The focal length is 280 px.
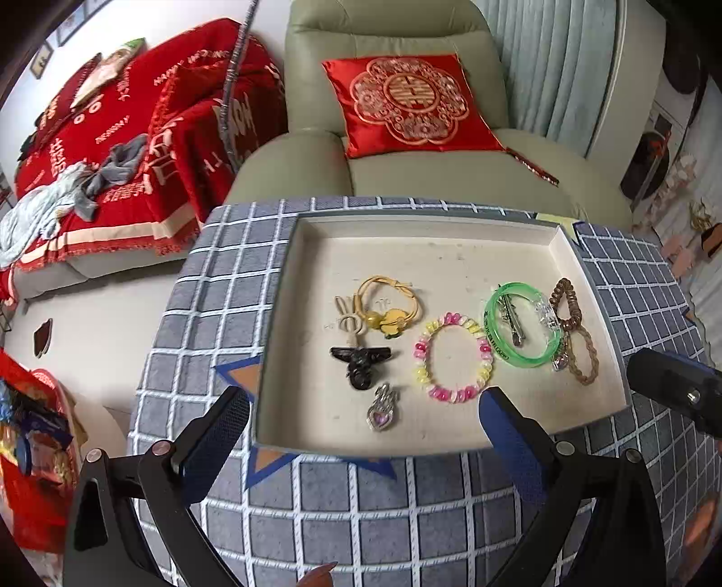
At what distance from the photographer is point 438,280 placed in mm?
245

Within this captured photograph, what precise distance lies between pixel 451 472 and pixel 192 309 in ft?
0.88

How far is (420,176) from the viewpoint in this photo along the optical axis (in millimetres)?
519

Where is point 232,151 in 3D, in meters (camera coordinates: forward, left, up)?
(0.502, 0.297, 0.354)

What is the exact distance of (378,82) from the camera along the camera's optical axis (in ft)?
1.78

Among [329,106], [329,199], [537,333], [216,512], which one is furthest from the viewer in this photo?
[329,106]

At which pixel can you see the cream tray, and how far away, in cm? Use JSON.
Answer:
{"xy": [406, 244], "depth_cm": 27.1}

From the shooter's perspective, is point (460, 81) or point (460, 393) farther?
point (460, 81)

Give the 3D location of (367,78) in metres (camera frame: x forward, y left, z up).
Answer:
(0.543, -0.008, 0.601)

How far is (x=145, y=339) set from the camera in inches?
32.55

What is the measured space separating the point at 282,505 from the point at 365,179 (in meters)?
0.56

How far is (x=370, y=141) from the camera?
1.878ft

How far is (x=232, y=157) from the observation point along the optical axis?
510 millimetres

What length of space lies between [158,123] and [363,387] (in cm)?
93.0

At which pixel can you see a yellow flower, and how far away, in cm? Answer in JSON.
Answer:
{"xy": [391, 303], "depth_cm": 23.3}

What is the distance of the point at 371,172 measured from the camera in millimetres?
548

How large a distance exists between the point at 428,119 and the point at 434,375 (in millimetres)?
636

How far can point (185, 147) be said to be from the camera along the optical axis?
0.48m

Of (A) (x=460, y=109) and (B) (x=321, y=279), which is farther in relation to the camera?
(A) (x=460, y=109)
